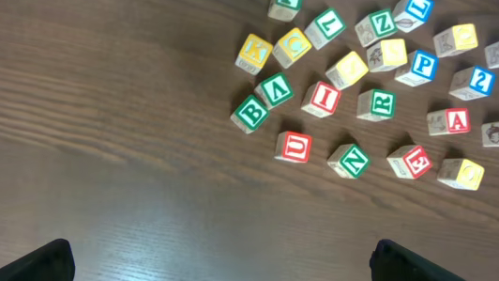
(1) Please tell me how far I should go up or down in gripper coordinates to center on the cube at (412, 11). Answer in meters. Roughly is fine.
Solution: The gripper should go 0.06 m up.
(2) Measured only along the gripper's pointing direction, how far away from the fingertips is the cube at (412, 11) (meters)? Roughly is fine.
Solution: The cube at (412, 11): 0.33 m.
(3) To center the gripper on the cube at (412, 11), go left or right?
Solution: I'm going with right.
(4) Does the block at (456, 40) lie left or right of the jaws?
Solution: Right, judging by the image.
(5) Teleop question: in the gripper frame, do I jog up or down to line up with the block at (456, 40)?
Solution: It's up in the gripper's frame.
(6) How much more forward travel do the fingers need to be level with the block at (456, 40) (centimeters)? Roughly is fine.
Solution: Close to 32 cm.
